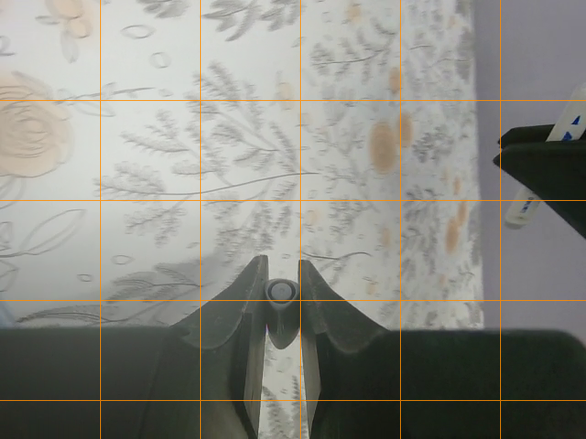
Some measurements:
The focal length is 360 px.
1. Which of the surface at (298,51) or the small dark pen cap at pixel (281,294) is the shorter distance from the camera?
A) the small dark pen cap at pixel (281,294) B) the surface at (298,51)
A
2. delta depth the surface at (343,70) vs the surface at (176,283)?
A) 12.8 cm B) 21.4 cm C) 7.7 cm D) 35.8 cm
C
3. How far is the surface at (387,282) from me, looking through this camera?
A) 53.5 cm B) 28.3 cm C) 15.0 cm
B
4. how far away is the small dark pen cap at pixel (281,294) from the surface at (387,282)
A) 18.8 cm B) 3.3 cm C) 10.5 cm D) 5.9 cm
A
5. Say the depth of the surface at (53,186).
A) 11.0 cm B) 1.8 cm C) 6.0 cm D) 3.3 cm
A
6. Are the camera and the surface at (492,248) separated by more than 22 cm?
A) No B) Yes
B
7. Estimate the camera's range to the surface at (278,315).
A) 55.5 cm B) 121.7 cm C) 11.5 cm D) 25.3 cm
C
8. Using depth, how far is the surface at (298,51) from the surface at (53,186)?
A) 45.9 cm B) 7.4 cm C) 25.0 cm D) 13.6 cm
D
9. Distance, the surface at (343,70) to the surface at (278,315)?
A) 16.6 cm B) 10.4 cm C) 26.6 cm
A
